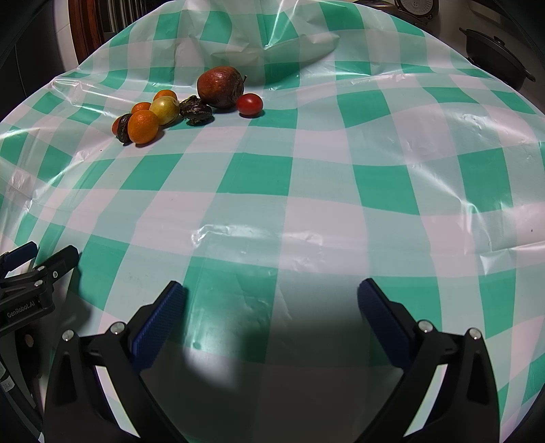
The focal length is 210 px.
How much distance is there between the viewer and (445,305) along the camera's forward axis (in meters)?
0.100

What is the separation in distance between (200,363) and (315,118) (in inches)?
10.39

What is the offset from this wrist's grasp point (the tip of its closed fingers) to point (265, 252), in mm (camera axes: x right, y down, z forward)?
(-6, -19, 0)

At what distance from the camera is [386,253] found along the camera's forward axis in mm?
126

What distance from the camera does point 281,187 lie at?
16.3 cm

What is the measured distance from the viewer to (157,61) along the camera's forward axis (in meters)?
0.250

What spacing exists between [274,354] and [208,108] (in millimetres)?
270

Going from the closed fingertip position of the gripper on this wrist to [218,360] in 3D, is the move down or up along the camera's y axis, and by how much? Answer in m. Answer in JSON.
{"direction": "down", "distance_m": 0.035}

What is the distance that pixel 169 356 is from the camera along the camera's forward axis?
0.295 ft

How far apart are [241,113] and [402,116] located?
0.194 m

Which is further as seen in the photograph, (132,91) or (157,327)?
(132,91)

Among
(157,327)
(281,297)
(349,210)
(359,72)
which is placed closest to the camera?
(157,327)

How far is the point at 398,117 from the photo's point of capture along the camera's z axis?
0.169 meters

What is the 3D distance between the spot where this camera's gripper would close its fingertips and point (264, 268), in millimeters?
14

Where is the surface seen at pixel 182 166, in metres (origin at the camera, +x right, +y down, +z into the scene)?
(-0.088, -0.056, 0.185)

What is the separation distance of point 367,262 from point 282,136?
0.156 meters

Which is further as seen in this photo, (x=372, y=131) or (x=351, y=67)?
(x=351, y=67)

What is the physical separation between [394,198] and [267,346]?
0.145m

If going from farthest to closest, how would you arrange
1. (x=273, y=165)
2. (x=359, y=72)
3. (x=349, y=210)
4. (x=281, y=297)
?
(x=359, y=72)
(x=273, y=165)
(x=349, y=210)
(x=281, y=297)

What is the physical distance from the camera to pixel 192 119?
23.1 cm

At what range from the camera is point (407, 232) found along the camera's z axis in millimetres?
135

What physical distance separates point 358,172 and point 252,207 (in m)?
0.100

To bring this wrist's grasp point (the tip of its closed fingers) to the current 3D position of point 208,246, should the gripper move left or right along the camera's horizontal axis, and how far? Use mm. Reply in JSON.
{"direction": "left", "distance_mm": 43}

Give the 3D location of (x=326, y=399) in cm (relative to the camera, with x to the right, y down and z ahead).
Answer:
(2.7, 8.9, 7.7)

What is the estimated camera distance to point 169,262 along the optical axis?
12.5 cm

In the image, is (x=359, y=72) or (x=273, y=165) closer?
(x=273, y=165)

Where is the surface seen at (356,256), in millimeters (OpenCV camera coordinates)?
(53, 20, 126)
